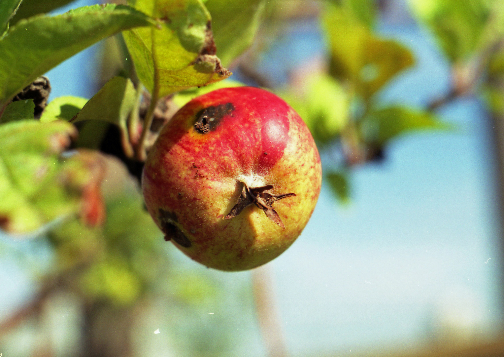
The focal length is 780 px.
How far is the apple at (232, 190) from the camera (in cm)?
21.8
